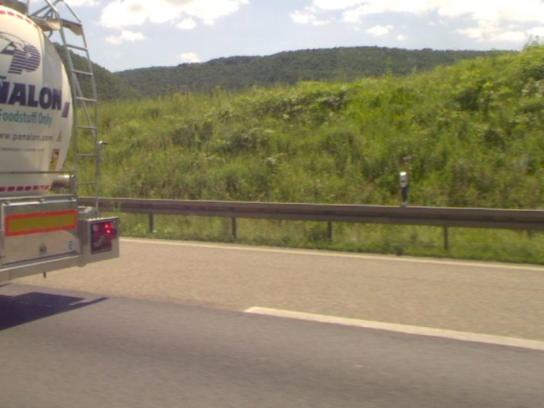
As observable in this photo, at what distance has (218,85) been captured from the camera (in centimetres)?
2338

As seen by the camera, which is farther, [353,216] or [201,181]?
[201,181]

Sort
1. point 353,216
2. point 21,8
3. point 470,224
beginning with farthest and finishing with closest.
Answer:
point 353,216, point 470,224, point 21,8

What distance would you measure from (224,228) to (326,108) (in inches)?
254

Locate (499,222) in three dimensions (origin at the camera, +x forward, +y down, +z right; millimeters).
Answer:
(11000, 265, 3577)

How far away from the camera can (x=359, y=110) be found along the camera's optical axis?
18.0 m

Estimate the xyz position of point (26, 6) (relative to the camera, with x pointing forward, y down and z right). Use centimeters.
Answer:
(595, -188, -243)

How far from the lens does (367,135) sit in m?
16.7

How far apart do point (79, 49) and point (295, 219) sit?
6.57 metres

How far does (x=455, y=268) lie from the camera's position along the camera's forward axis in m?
10.00

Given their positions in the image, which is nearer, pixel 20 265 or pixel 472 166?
pixel 20 265

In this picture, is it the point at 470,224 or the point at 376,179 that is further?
the point at 376,179

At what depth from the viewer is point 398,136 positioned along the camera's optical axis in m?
16.0

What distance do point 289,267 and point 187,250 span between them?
2490mm

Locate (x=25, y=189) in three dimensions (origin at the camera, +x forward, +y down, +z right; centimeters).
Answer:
(590, -12, -237)

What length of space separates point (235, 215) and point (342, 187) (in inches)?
140

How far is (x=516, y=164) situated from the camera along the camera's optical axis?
14.3 m

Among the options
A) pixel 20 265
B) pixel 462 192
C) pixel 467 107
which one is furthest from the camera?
pixel 467 107

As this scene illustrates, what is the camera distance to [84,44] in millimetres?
6659

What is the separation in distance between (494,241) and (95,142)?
24.6ft

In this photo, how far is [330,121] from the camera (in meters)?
18.0

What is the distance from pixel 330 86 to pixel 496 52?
4553 mm

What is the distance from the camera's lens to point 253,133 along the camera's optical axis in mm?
17665
